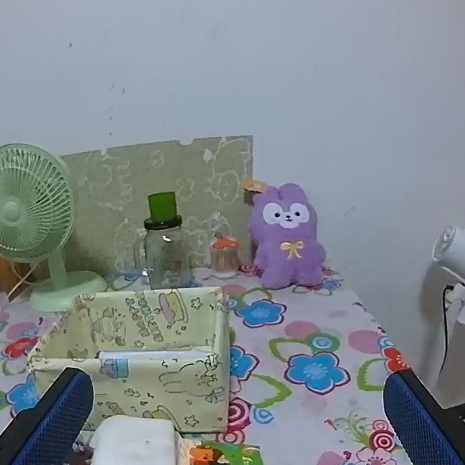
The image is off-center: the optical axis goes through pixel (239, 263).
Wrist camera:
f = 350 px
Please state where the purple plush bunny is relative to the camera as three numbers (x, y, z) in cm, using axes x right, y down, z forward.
[8.7, -10.0, 65.9]
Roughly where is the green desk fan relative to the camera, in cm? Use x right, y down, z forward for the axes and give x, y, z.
[-35.3, -12.7, 48.1]
